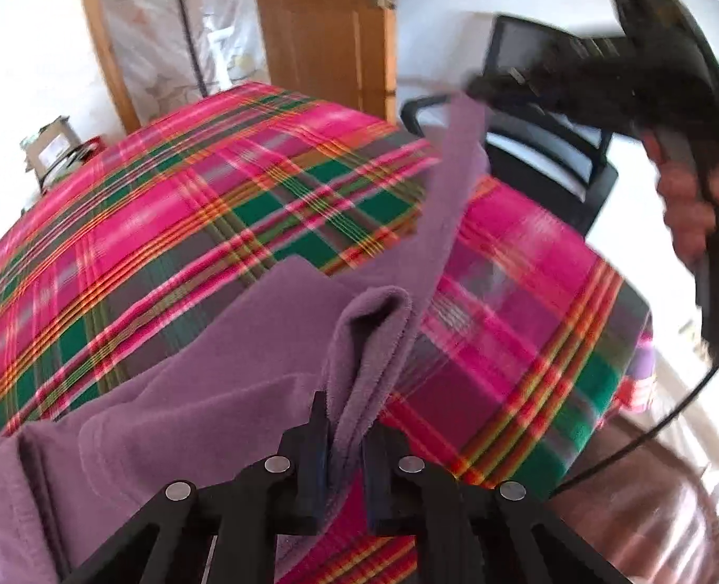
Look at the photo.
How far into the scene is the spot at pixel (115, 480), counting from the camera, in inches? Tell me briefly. The range from the camera to the spot at pixel (115, 480) is 4.3 in.
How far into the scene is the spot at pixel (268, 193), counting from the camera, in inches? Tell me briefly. The range from the camera to the spot at pixel (268, 193) is 11.0 in.
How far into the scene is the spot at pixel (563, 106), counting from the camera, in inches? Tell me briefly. The range from the camera to the spot at pixel (563, 106) is 6.1 in.
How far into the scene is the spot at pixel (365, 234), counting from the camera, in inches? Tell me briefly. The range from the camera to the spot at pixel (365, 234) is 9.5 in.
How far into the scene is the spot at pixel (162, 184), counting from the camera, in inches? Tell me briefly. The range from the camera to the spot at pixel (162, 184) is 12.4 in.
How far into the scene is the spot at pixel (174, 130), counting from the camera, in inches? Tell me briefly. The range from the camera to the spot at pixel (174, 130) is 16.9 in.
